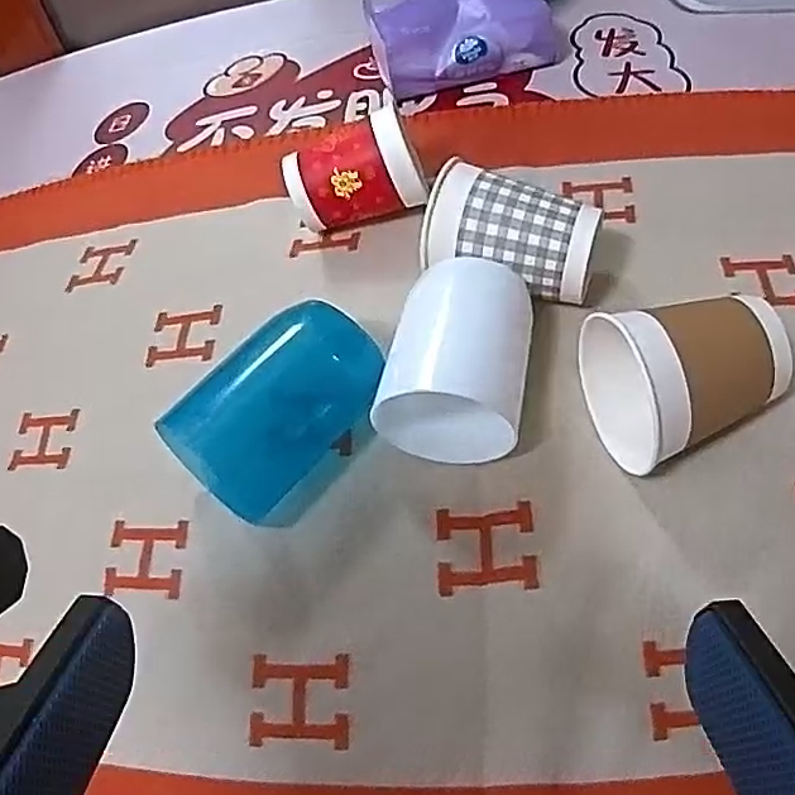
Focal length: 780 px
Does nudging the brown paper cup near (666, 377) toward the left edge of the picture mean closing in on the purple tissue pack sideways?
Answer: Yes.
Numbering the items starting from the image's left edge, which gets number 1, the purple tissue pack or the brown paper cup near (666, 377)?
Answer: The purple tissue pack.
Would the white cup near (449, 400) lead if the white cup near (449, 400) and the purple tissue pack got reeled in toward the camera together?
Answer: Yes.
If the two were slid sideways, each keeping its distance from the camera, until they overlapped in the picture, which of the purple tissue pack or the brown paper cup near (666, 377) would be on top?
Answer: The brown paper cup.
